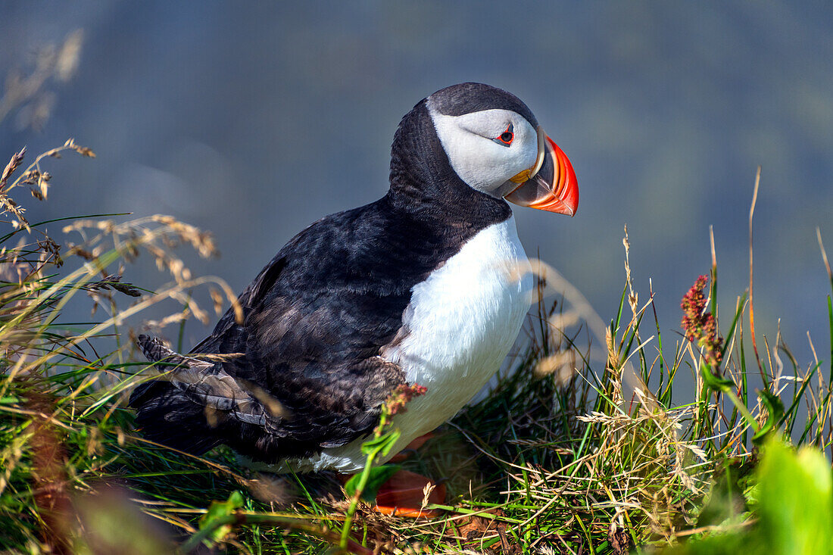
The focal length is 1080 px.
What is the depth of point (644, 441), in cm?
50.2
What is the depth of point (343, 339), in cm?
50.5
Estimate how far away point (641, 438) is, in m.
0.503
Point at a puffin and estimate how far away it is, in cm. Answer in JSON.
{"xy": [375, 299], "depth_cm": 51.2}
